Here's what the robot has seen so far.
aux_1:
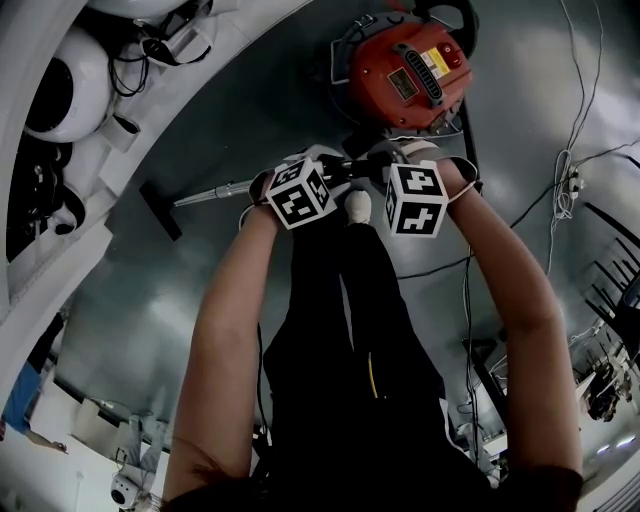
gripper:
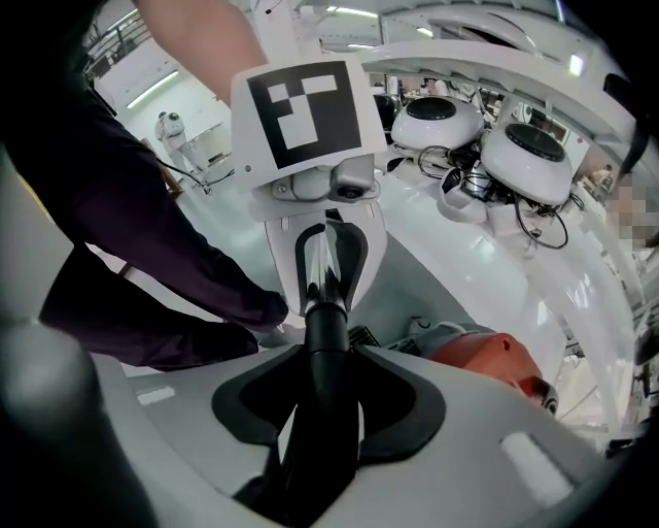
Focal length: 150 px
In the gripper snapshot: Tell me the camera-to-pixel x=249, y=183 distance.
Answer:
7.2 centimeters
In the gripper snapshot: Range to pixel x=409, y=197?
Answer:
106.4 centimeters
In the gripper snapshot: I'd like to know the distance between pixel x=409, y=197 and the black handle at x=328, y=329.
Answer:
128.2 centimeters
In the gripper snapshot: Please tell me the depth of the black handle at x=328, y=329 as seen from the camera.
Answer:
11.1 centimeters
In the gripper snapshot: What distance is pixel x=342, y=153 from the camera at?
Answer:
7.4 centimeters
